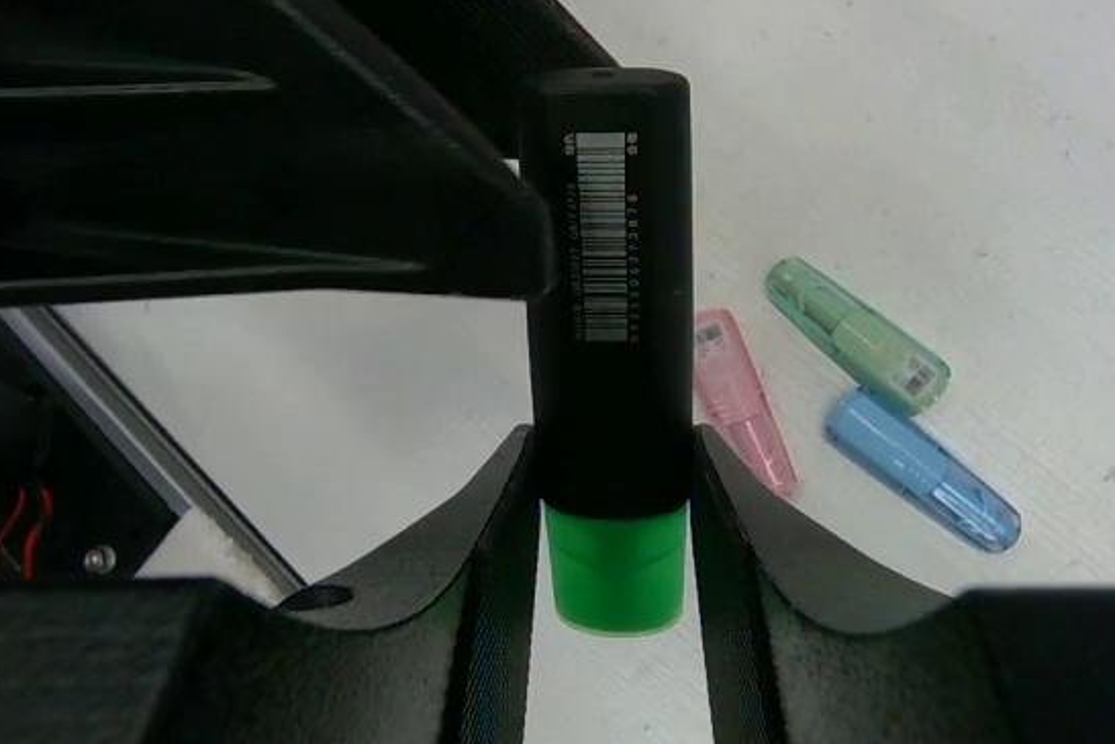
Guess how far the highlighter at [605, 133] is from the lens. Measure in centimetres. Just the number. 11.1
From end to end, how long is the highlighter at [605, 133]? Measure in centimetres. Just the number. 9.2
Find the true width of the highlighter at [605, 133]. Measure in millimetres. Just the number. 25
